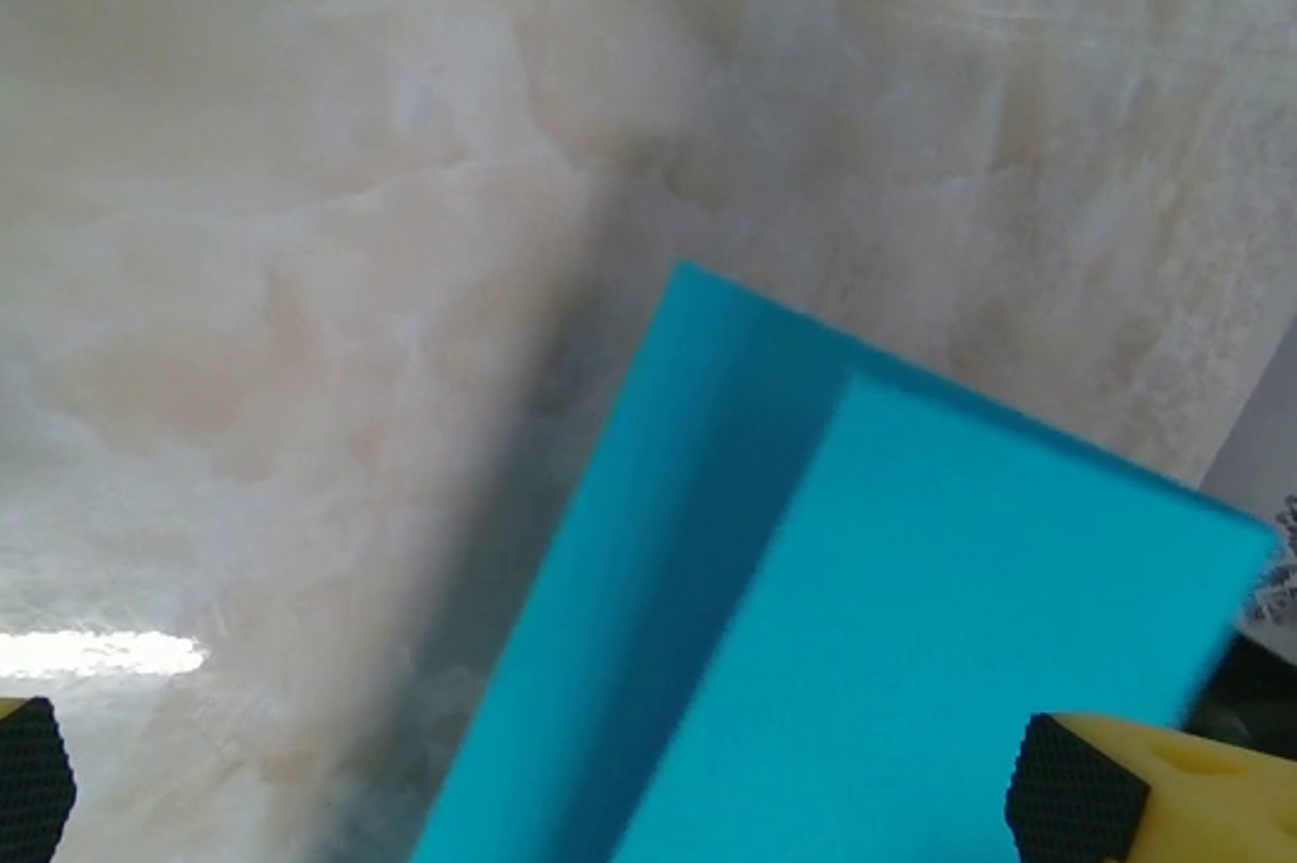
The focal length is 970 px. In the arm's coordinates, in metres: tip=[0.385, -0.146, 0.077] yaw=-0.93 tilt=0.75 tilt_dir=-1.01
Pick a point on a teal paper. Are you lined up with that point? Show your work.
Teal paper: pixel (824, 575)
Going straight down, the gripper lands at: (233, 484)
Offset right in the picture: about 0.051 m
Offset up in the picture: about -0.007 m
Picture right, in the arm's axes = (cos(yaw), sin(yaw)) = (cos(-0.93), sin(-0.93)) = (0.598, -0.802)
Picture up, in the arm's axes = (-sin(yaw), cos(yaw)) = (0.802, 0.598)
Move = offset right * picture right + offset up * picture up = 0.051 * (0.598, -0.802) + (-0.007) * (0.802, 0.598) = (0.025, -0.045) m
Target = tip + move = (0.385, -0.146) + (0.025, -0.045) = (0.410, -0.191) m
Length of the move = sqrt(0.025^2 + (-0.045)^2) = 0.051 m
Lined up (within 0.02 m)? 0.051 >= 0.02, so no
